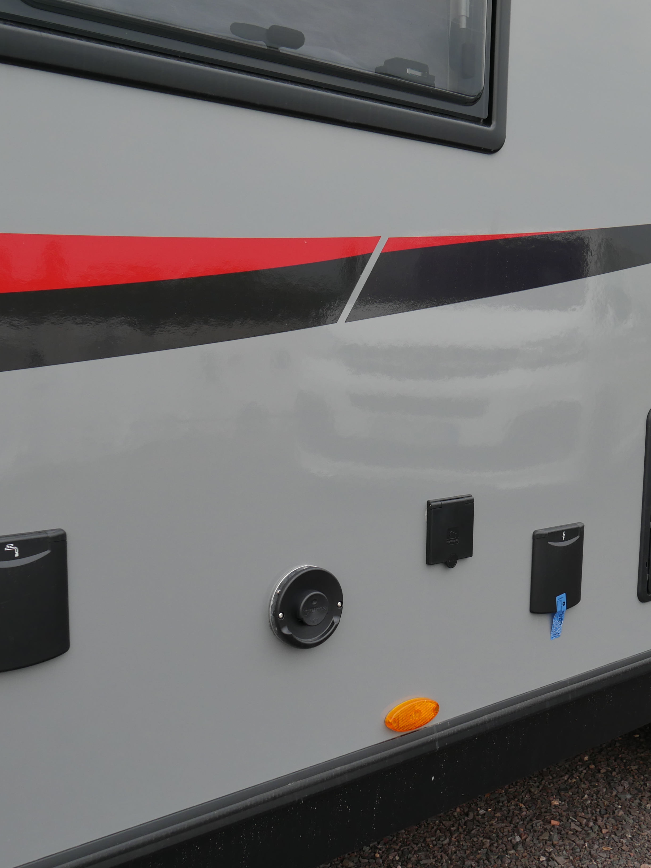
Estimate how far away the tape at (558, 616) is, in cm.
169.1
